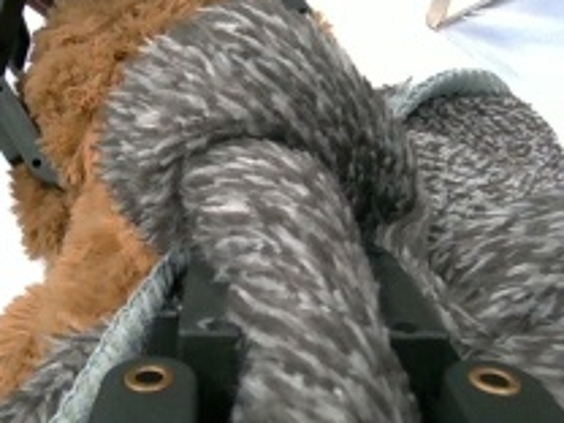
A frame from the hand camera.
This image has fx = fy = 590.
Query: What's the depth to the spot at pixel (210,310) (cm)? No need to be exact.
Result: 8 cm
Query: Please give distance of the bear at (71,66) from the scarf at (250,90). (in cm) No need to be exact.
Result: 11 cm
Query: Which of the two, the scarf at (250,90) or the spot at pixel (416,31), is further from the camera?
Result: The spot at pixel (416,31)
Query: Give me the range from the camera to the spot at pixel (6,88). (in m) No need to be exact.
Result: 0.19 m
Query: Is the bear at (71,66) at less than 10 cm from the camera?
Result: No
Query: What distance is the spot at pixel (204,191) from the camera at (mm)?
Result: 87 mm
